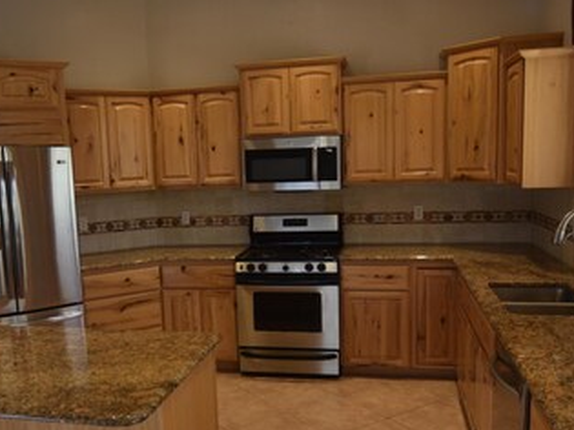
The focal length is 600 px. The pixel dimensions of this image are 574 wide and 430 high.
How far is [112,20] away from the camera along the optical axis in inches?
195

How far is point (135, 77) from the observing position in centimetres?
511

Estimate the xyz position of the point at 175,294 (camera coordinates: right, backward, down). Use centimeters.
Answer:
(-87, -460, 62)

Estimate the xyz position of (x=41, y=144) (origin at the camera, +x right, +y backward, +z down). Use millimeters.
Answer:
(-1701, -4045, -483)

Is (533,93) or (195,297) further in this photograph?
(195,297)

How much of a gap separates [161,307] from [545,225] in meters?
2.83

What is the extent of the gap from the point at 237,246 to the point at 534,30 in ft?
9.00

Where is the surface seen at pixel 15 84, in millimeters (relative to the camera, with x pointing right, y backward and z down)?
(-1849, -3988, -883)

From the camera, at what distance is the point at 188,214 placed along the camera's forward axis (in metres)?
5.21

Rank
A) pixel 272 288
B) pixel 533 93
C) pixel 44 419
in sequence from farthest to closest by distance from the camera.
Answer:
pixel 272 288, pixel 533 93, pixel 44 419

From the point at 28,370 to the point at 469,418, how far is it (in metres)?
2.51

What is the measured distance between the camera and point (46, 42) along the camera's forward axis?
15.2 ft

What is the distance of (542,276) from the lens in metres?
3.46

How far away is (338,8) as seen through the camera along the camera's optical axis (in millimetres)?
4850

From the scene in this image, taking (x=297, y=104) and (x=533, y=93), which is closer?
(x=533, y=93)

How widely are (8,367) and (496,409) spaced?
6.38ft

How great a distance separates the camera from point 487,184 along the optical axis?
4.65 metres

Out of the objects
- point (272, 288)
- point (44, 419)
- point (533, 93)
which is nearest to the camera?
point (44, 419)

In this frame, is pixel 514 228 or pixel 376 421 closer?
pixel 376 421

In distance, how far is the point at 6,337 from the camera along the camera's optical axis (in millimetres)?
2528

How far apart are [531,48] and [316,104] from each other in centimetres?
144

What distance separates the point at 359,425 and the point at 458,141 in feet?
6.80

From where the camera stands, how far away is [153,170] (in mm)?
4866
